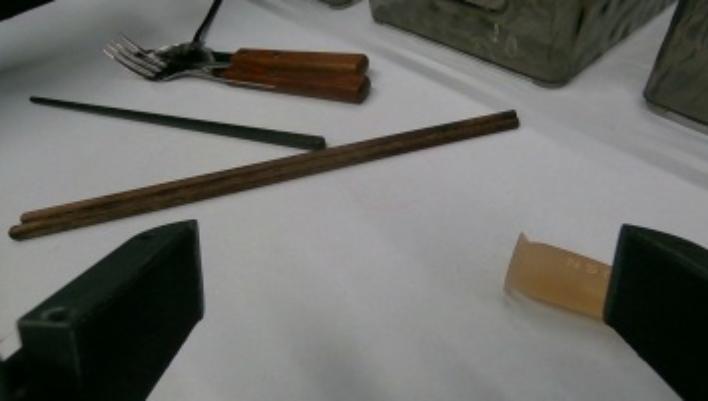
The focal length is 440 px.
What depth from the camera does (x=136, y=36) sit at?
0.363 meters

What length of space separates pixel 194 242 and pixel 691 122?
0.210 m

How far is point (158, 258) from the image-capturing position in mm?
75

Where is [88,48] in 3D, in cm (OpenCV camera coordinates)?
(-22.2, -12.7, 36.3)

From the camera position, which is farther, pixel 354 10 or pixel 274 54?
pixel 354 10

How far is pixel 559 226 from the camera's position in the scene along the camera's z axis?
164 millimetres

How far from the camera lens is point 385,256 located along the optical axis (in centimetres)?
16.9

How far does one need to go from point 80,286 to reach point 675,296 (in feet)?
0.316

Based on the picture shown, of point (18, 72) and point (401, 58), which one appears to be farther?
point (18, 72)

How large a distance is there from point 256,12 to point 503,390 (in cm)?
33.1

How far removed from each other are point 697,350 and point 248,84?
25.2cm

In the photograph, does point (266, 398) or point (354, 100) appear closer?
point (266, 398)

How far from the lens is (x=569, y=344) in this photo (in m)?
0.134

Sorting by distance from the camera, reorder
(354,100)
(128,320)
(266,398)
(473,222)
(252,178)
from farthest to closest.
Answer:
(354,100)
(252,178)
(473,222)
(266,398)
(128,320)

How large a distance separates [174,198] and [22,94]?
0.709 ft

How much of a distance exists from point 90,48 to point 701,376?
1.415ft

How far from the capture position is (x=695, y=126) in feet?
0.610

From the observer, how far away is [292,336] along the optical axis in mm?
153

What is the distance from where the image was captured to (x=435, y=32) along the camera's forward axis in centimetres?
26.3

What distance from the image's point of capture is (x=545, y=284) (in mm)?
141

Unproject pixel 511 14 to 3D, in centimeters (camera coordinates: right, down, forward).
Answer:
(7.8, -9.2, 21.4)

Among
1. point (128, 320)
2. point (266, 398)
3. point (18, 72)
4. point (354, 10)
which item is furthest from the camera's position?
point (18, 72)

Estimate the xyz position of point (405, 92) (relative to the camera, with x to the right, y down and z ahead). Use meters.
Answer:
(0.029, -0.060, 0.241)
